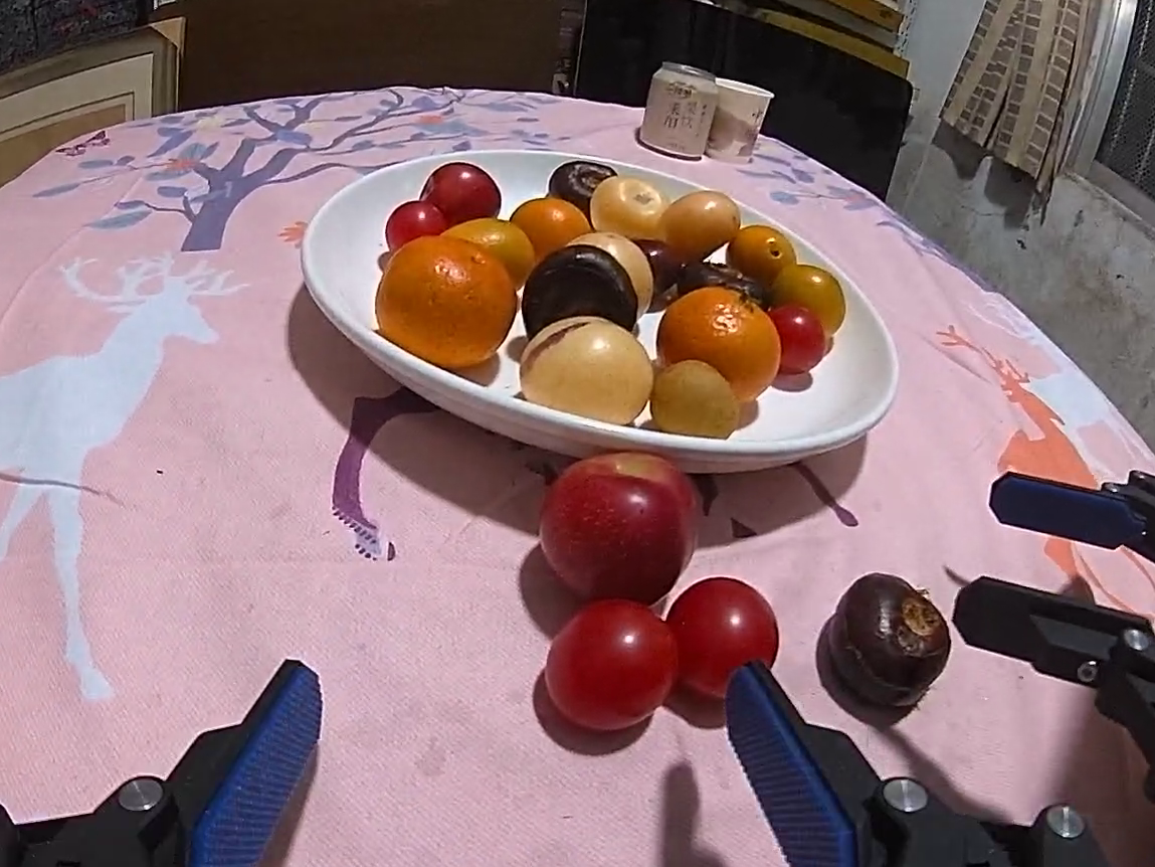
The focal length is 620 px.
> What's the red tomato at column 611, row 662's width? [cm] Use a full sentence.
Side to side, the width of the red tomato at column 611, row 662 is about 2.9cm.
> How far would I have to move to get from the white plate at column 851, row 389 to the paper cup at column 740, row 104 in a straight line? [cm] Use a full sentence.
The distance from the white plate at column 851, row 389 to the paper cup at column 740, row 104 is 43.6cm.
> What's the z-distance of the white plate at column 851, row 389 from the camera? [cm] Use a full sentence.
Seen from the camera, the white plate at column 851, row 389 lies at a depth of 22.4cm.
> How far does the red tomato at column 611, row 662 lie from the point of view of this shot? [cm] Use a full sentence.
The estimated depth of the red tomato at column 611, row 662 from the camera is 12.5cm.
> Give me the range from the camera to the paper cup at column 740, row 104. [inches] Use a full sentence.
The paper cup at column 740, row 104 has a depth from the camera of 18.9in.
